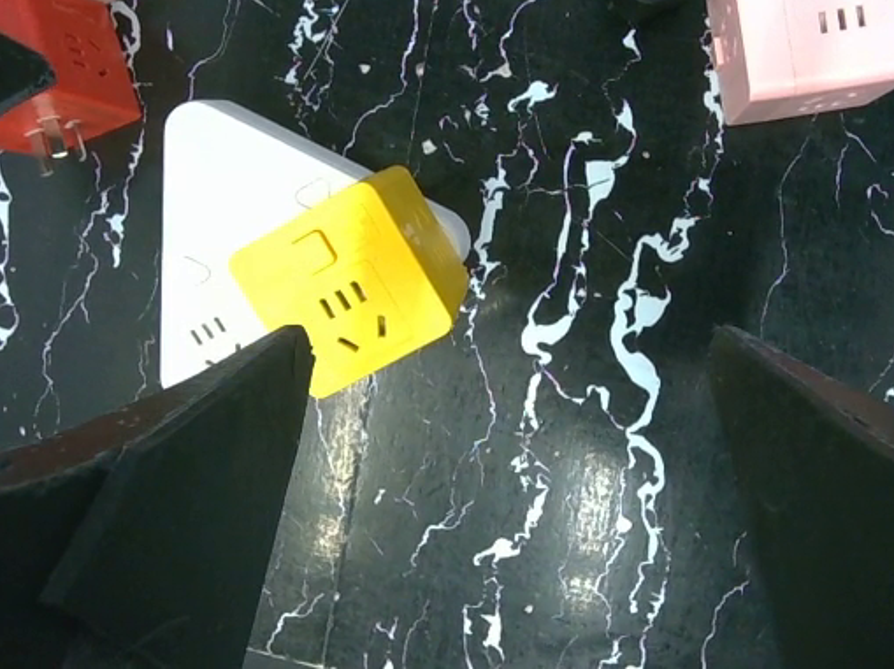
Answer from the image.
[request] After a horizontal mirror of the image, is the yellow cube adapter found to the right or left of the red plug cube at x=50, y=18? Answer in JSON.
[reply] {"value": "left"}
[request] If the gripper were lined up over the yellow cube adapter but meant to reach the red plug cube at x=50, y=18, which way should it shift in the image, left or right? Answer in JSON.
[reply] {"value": "left"}
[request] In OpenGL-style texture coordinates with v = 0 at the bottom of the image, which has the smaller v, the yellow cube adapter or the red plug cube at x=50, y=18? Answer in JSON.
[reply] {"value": "the yellow cube adapter"}
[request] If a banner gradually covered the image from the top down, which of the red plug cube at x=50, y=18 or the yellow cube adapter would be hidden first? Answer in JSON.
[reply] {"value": "the red plug cube"}
